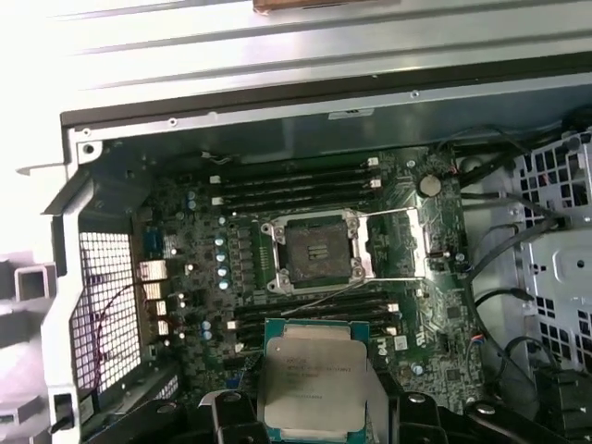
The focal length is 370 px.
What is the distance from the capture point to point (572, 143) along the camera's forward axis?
28.6cm

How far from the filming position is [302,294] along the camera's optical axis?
13.75 inches

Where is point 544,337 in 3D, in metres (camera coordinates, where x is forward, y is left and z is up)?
(0.346, -0.239, -0.106)

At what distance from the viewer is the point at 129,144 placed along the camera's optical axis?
0.826 ft

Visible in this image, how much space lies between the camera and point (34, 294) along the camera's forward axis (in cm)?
34.3

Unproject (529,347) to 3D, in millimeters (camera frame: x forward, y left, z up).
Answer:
(362, -235, -121)

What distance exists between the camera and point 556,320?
32.8cm

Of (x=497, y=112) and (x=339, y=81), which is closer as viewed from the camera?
(x=339, y=81)

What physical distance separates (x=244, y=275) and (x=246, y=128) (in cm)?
14.7

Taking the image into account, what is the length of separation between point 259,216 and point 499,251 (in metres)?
0.209

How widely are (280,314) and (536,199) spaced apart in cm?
26.1

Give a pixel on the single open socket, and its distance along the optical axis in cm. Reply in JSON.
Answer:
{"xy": [314, 252], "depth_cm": 35.0}

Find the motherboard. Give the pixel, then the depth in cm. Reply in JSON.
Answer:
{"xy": [199, 278], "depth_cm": 35.2}

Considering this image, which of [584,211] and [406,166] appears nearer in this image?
[584,211]

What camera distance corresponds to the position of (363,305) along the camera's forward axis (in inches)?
13.54

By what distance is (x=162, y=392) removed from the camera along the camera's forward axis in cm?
29.9

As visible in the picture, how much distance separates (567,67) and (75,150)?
0.282 m

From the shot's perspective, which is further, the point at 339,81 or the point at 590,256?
the point at 590,256

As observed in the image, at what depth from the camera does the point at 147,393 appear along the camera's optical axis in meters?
0.277
